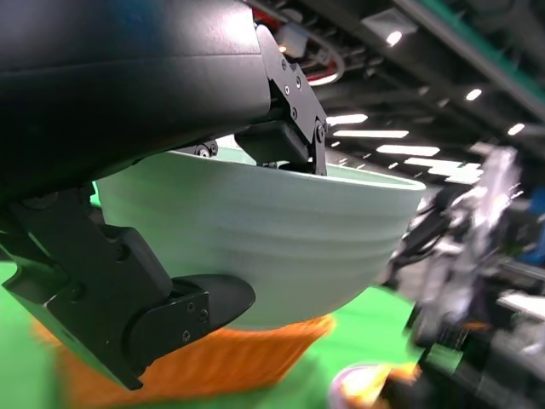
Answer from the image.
Prompt: What distance separates the spot at pixel [42, 377] from the camera?
Response: 313 mm

Prompt: Which lies at the greater depth: the spot at pixel [302, 348] or the spot at pixel [429, 60]?
Response: the spot at pixel [429, 60]

Prompt: By how much does the camera's distance to the spot at pixel [333, 113] exceed its distance to the spot at pixel [370, 352]?
Response: 5766 mm

Prompt: How distant is the spot at pixel [299, 45] from the spot at pixel [42, 377]?
Response: 5633 mm

Prompt: What distance is there between the spot at pixel [302, 348] and the spot at pixel [429, 60]?
Response: 5442 mm

Prompt: what's the real distance the spot at pixel [226, 369] to the spot at pixel [333, 113]
Response: 6332 mm

